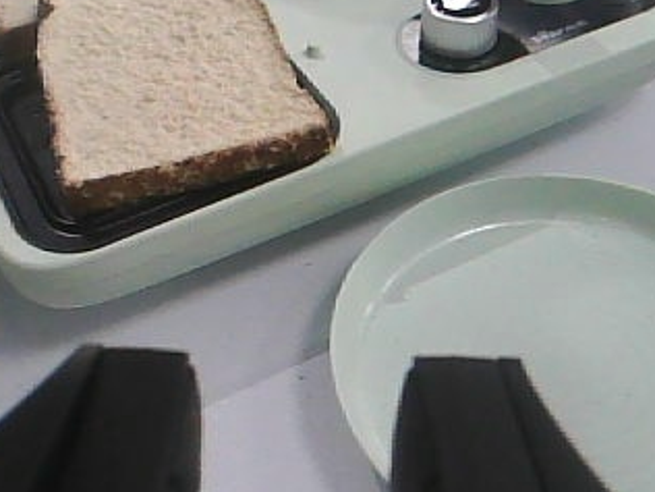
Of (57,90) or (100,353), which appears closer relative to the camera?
(100,353)

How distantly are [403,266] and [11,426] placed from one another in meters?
0.348

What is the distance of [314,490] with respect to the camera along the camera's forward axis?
377 millimetres

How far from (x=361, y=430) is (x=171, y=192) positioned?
0.116 m

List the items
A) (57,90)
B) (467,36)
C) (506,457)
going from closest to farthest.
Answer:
(506,457)
(57,90)
(467,36)

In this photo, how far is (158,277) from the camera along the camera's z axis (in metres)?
0.408

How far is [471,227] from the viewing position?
0.450 metres

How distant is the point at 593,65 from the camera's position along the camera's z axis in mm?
447

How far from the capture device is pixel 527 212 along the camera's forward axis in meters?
0.454

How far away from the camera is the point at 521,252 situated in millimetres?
445

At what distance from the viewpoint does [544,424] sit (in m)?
0.103

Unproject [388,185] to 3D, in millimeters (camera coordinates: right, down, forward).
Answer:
(26, -26, 438)

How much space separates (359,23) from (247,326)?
0.497 feet

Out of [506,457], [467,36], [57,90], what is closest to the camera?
[506,457]

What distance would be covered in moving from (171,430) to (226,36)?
0.352 meters

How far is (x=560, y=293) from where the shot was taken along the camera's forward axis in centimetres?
43.0

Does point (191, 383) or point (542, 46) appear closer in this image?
point (191, 383)

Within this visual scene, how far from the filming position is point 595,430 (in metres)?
0.387

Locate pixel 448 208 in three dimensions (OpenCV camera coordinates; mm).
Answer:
(53, -16, 445)

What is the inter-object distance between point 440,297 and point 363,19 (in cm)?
13.7

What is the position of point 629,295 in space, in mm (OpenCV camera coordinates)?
(125, 20, 428)
